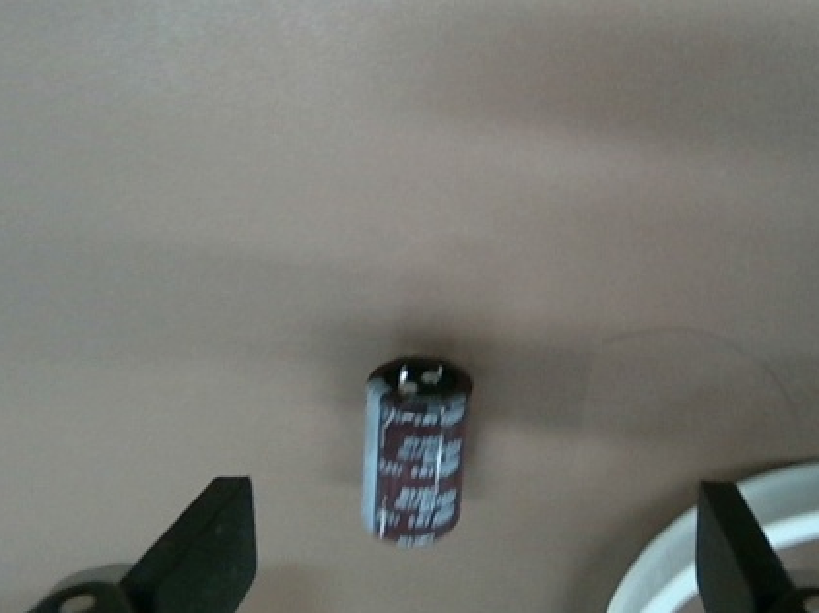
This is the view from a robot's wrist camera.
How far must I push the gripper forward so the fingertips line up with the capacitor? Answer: 47 millimetres
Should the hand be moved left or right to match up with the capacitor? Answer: Left
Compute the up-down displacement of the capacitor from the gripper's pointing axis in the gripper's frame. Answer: Up: 14 millimetres
